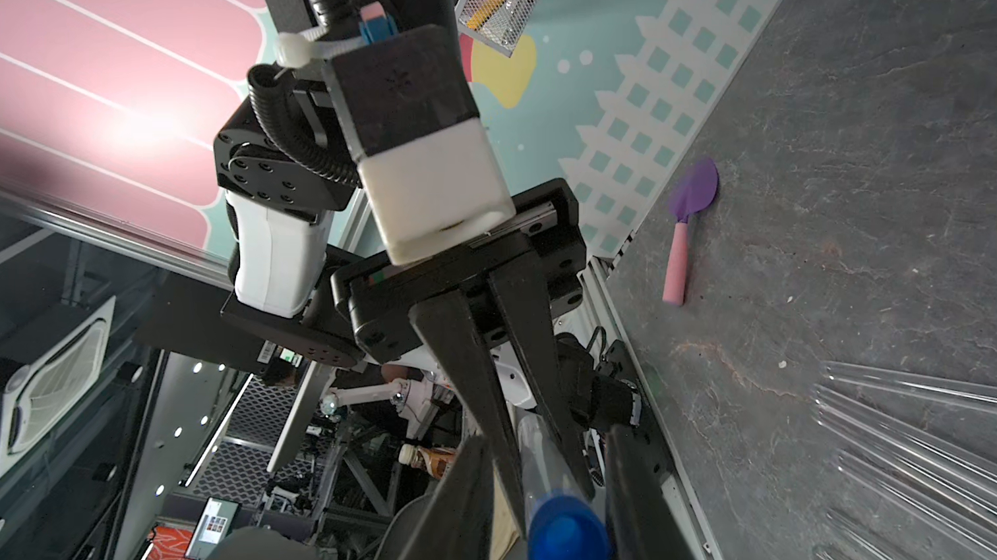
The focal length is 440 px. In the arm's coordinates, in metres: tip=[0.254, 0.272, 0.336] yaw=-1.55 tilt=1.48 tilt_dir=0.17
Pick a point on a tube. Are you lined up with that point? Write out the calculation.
Tube: pixel (995, 404)
Going straight down, the gripper lands: below the picture
Error right in the picture ≈ 0.015 m
Error up in the picture ≈ 0.115 m
Picture right, in the arm's axes = (cos(yaw), sin(yaw)) = (cos(-1.55), sin(-1.55)) = (0.021, -1.000)
Picture up, in the arm's axes = (-sin(yaw), cos(yaw)) = (1.000, 0.021)
Move = error right × picture right + error up × picture up = 0.015 × (0.021, -1.000) + 0.115 × (1.000, 0.021) = (0.115, -0.013) m
Target = tip + move = (0.254, 0.272) + (0.115, -0.013) = (0.369, 0.259) m
Length of the move = √(0.115² + (-0.013)²) = 0.116 m
Lined up (within 0.02 m)? 0.116 ≥ 0.02, so no
